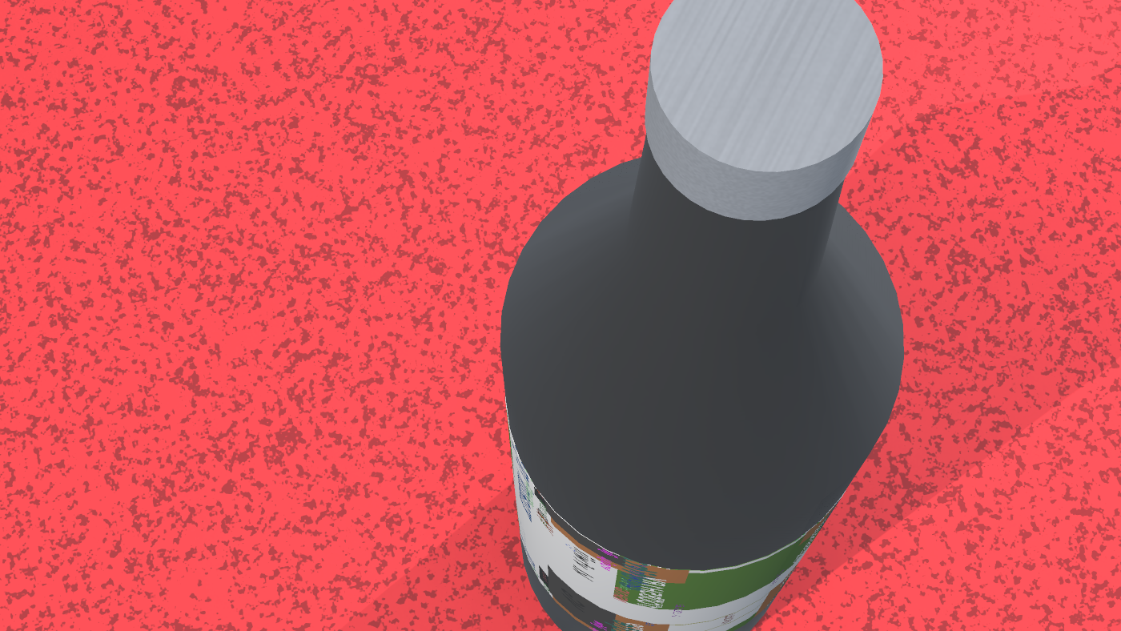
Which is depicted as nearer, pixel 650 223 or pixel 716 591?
pixel 650 223

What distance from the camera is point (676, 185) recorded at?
0.820 ft

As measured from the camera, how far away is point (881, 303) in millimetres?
333

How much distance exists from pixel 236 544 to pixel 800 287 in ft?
0.914

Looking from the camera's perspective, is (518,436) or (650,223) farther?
(518,436)

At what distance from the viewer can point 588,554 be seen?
1.268 feet

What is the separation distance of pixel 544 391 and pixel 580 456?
0.013 meters

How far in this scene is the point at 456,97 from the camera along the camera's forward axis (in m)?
0.567

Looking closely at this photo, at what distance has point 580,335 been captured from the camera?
0.316 meters

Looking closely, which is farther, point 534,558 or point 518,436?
point 534,558

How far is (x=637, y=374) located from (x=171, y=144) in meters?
0.292

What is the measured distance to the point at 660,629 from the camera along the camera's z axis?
44.4 centimetres

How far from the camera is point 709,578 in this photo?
379mm

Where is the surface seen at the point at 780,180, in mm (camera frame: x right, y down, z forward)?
(28, -17, 236)

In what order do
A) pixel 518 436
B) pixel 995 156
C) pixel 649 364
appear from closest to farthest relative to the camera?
pixel 649 364 < pixel 518 436 < pixel 995 156

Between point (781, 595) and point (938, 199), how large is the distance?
13.0 cm

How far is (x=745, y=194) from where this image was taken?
241 millimetres

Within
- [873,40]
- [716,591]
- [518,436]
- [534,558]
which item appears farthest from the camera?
[534,558]

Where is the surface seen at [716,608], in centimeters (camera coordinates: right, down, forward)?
(3.5, 6.6, 41.9)

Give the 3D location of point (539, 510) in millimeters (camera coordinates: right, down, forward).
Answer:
(-4, 41, 392)

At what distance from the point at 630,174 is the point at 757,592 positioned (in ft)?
0.449

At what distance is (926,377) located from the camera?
53.8 centimetres
